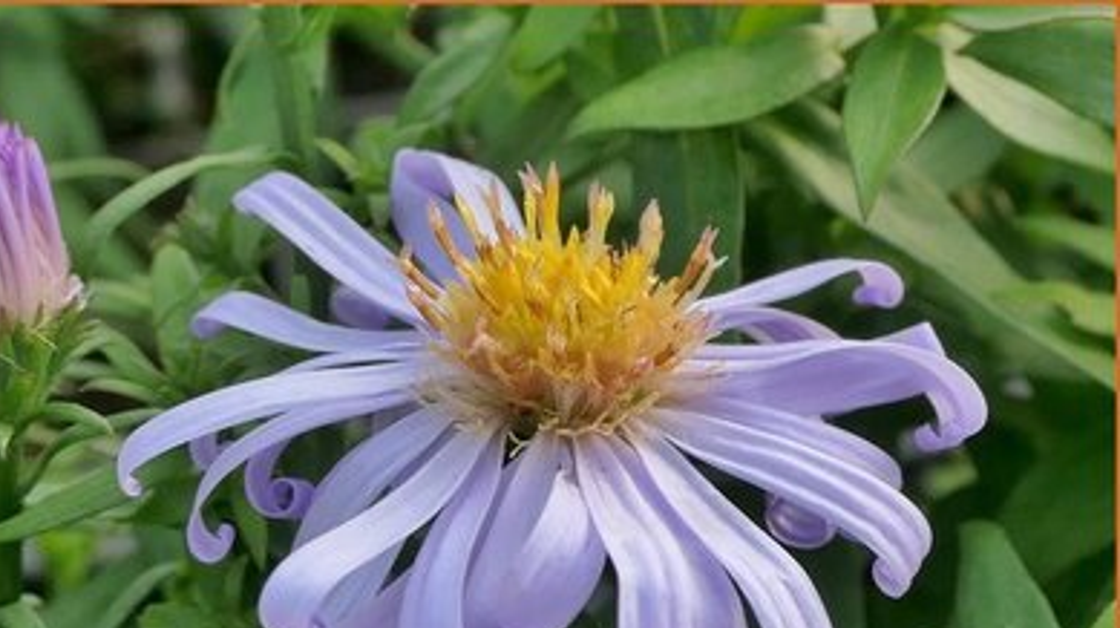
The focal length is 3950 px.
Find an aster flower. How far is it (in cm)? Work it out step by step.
Location: (551, 453)
Opposite edges: (154, 419), (965, 436)
Apparent size = sqrt((965 - 154)^2 + (436 - 419)^2) = 811 px
Actual size: about 3.5 cm
Depth = focal length * actual size / apparent size = 3950 * 3.5 / 811 = 17.0 cm
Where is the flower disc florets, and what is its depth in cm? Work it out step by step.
Location: (560, 315)
Opposite edges: (424, 315), (701, 315)
Apparent size = 701 - 424 = 277 px
Actual size: about 1.2 cm
Depth = focal length * actual size / apparent size = 3950 * 1.2 / 277 = 17.1 cm
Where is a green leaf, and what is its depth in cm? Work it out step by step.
Location: (937, 246)
Opposite edges: (758, 125), (1109, 378)
Apparent size = sqrt((1109 - 758)^2 + (378 - 125)^2) = 433 px
Actual size: about 2.2 cm
Depth = focal length * actual size / apparent size = 3950 * 2.2 / 433 = 20.1 cm
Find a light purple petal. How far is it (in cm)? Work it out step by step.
Location: (845, 381)
Opposite edges: (686, 367), (983, 398)
Apparent size = sqrt((983 - 686)^2 + (398 - 367)^2) = 299 px
Actual size: about 1.3 cm
Depth = focal length * actual size / apparent size = 3950 * 1.3 / 299 = 17.2 cm
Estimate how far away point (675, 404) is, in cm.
17.3
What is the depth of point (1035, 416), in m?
0.215
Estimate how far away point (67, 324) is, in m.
0.178
